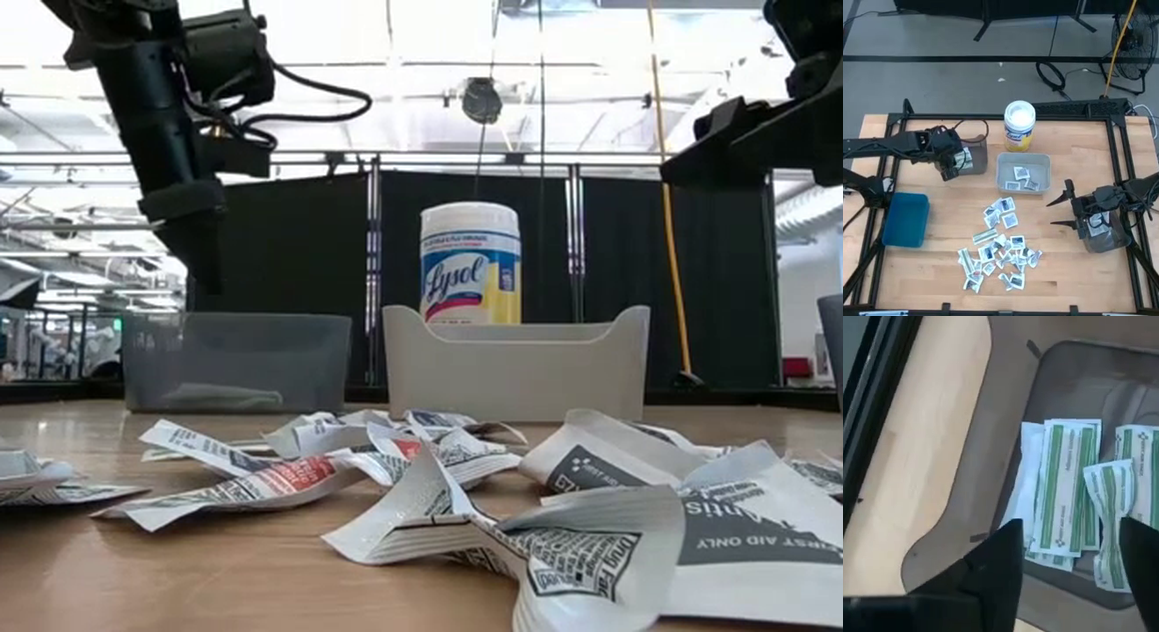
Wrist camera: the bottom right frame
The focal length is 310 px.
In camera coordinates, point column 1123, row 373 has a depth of 20 centimeters.
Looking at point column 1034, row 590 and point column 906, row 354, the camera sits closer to point column 1034, row 590.
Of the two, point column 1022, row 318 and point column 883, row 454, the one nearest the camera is point column 1022, row 318.
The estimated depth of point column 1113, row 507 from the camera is 18 centimeters.
